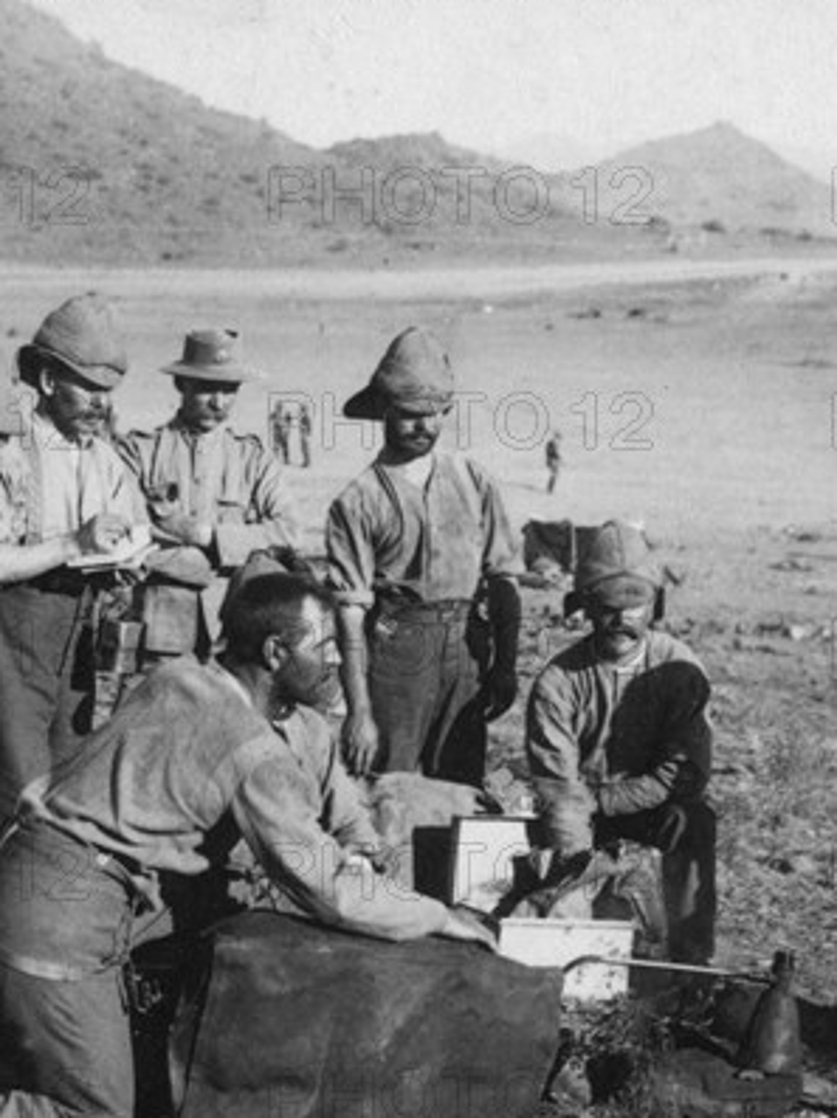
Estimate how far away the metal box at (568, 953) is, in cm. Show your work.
Opposite edges: (498, 954), (633, 958)
Actual size ≈ 39.0 cm
Size in pixels = √((633 - 498)² + (958 - 954)²) = 135 px
Focal length ≈ 1980 px
Depth = focal length · actual size / size in pixels = 1980 · 39.0 / 135 = 572.0 cm
